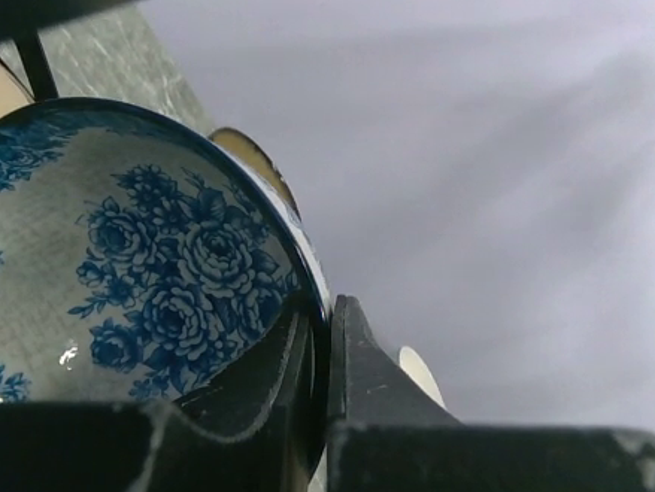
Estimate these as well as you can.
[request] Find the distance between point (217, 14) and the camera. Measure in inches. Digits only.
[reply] 23.9
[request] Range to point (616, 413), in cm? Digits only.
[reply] 75.8
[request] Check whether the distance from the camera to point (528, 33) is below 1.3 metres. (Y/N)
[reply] Y
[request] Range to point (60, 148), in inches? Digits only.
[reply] 6.0
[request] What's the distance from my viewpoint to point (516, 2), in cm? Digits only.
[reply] 56.4
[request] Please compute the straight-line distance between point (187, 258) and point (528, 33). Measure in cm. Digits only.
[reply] 52.4
